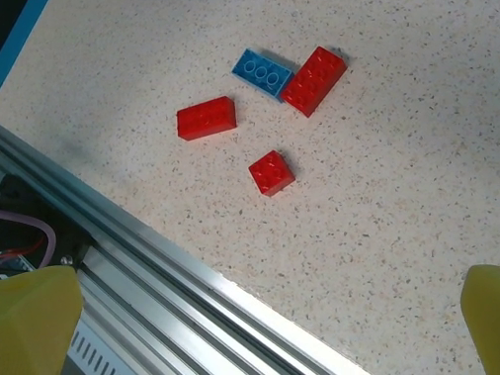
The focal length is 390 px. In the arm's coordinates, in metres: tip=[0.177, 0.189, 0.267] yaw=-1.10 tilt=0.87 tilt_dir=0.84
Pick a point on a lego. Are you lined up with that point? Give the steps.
Lego: pixel (314, 80)
Spot straight below the gripper: (394, 277)
Gap right in the picture ≈ -0.052 m
Gap up in the picture ≈ 0.180 m
Picture right, in the arm's axes = (cos(yaw), sin(yaw)) = (cos(-1.10), sin(-1.10)) = (0.454, -0.891)
Picture up, in the arm's axes = (-sin(yaw), cos(yaw)) = (0.891, 0.454)
Move = gap right · picture right + gap up · picture up = -0.052 · (0.454, -0.891) + 0.180 · (0.891, 0.454) = (0.137, 0.128) m
Target = tip + move = (0.177, 0.189) + (0.137, 0.128) = (0.314, 0.317) m
Distance to move = √(0.137² + 0.128²) = 0.187 m
Lined up (within 0.02 m)? 0.187 ≥ 0.02, so no
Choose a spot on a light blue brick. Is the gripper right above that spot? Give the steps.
Light blue brick: pixel (255, 68)
Spot straight below the gripper: (394, 277)
Gap right in the picture ≈ -0.115 m
Gap up in the picture ≈ 0.207 m
Picture right, in the arm's axes = (cos(yaw), sin(yaw)) = (cos(-1.10), sin(-1.10)) = (0.454, -0.891)
Picture up, in the arm's axes = (-sin(yaw), cos(yaw)) = (0.891, 0.454)
Move = gap right · picture right + gap up · picture up = -0.115 · (0.454, -0.891) + 0.207 · (0.891, 0.454) = (0.132, 0.196) m
Target = tip + move = (0.177, 0.189) + (0.132, 0.196) = (0.309, 0.385) m
Distance to move = √(0.132² + 0.196²) = 0.236 m
Lined up (within 0.02 m)? 0.236 ≥ 0.02, so no
